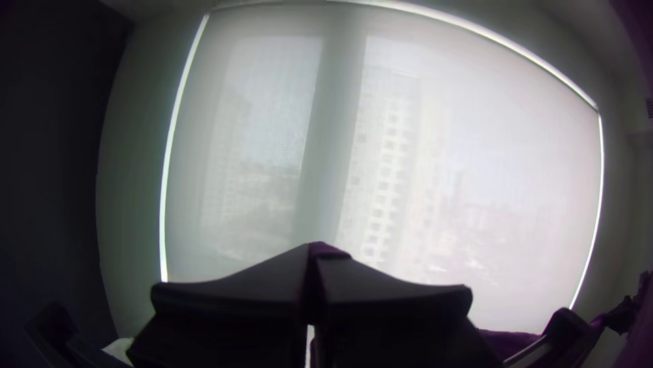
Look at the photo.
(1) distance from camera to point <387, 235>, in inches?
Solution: around 23.8in
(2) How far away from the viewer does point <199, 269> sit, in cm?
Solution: around 70.0cm
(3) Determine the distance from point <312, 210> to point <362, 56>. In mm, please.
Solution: around 460mm
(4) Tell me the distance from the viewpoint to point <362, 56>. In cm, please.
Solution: around 57.8cm
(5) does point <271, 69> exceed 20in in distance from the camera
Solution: yes
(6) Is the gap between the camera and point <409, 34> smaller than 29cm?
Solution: no
